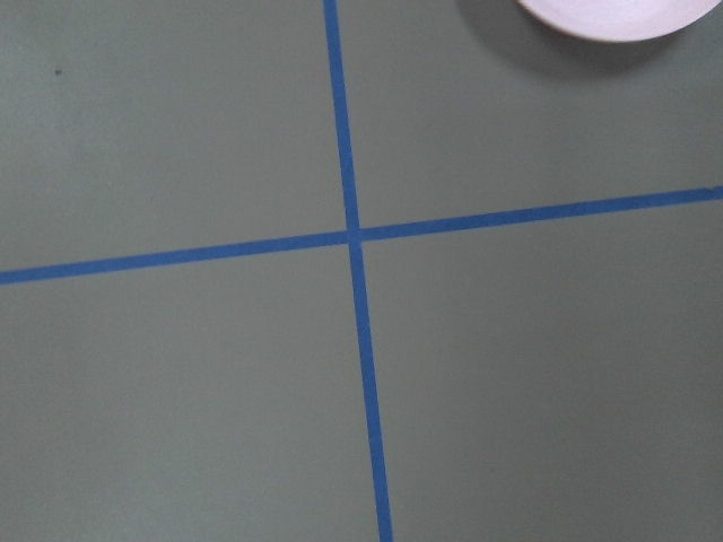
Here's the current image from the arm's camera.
The z-distance from the camera to the point at x=249, y=492 is 39.8 cm.
Measured from the camera, the point at x=303, y=71 is 40.4 cm away.
In camera coordinates, the point at x=168, y=473 has a depth of 40.0 cm.
A straight line from the point at x=168, y=473 to the point at x=192, y=279 would be 14.9 cm long.
As the crow flies, the point at x=673, y=309 to the point at x=249, y=492 is 34.8 cm.
